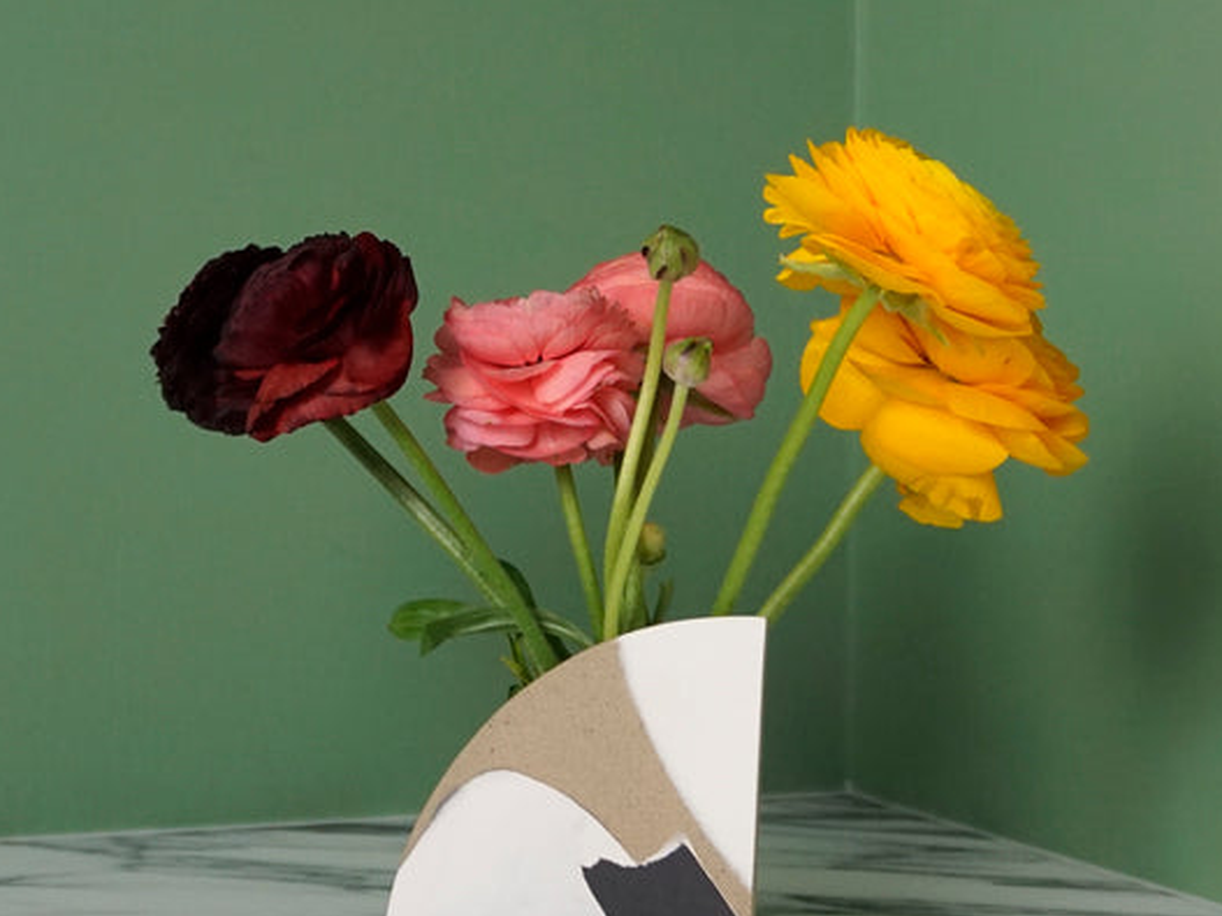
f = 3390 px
Width-wise, the flower stem seen at (791, 451) comes in at 0.5 centimeters.
The true length of the dark red ranunculus seen at (288, 335), not its pixel size, is 6.8 centimeters.
